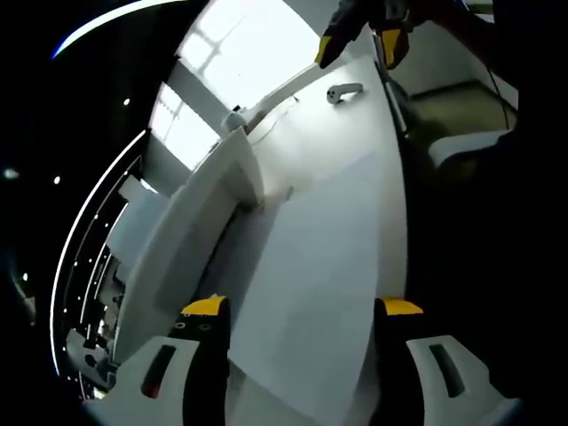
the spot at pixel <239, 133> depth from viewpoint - 11.2 inches
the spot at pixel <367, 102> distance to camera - 15.4 inches
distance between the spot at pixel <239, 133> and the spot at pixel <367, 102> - 13.0 inches
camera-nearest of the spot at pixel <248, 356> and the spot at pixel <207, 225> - the spot at pixel <248, 356>
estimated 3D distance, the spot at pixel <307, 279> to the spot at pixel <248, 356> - 3.7 inches
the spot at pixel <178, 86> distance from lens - 86.5 inches
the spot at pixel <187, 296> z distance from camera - 9.8 inches
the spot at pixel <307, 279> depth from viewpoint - 6.1 inches
